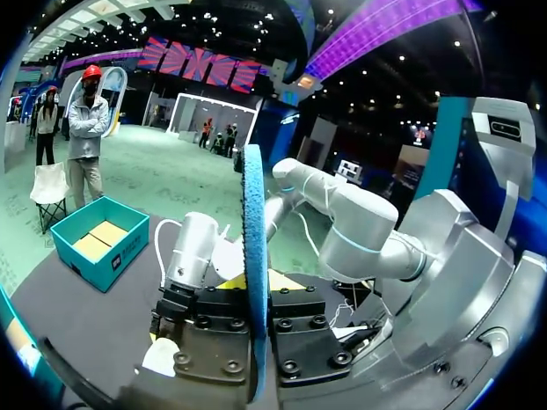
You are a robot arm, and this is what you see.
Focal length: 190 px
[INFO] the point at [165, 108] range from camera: 5.8 m
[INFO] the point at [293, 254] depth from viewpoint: 2.6 m
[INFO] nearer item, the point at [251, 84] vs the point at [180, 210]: The point at [180, 210]
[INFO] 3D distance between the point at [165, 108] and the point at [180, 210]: 5.9 m
